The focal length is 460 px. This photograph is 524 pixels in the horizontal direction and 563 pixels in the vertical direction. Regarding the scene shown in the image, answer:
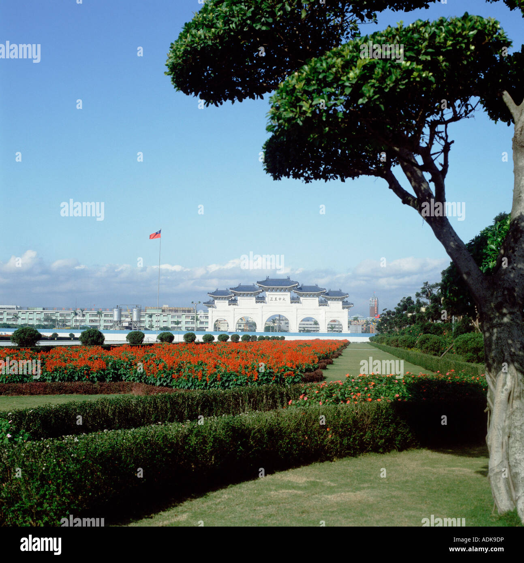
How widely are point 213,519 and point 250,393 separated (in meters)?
4.96

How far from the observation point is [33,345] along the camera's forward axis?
23.8 m

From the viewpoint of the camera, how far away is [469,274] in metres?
5.28

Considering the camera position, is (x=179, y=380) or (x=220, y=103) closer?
(x=220, y=103)

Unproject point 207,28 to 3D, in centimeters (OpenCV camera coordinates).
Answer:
(-68, -315, 578)

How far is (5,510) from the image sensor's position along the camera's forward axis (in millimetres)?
4082

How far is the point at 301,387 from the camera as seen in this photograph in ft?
35.4

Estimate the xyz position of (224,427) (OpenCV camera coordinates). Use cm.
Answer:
(-49, 191, 608)

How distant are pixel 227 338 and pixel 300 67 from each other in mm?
38081

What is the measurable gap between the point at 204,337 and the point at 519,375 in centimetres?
3873

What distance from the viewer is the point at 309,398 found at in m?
8.80

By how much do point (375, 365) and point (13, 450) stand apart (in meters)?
22.8

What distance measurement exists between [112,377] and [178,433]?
8629 millimetres

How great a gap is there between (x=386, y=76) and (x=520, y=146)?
68.1 inches

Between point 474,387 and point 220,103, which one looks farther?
point 474,387

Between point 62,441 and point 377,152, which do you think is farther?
point 377,152

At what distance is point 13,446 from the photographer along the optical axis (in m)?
4.83

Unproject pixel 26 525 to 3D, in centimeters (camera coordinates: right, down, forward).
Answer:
(-208, 216, 410)

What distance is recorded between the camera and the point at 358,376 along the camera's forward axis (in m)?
9.93

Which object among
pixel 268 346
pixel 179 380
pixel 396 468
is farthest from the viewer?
pixel 268 346

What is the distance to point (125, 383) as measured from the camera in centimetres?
1283

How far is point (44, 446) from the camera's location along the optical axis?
15.5 feet

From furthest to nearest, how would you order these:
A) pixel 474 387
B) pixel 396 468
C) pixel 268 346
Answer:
1. pixel 268 346
2. pixel 474 387
3. pixel 396 468
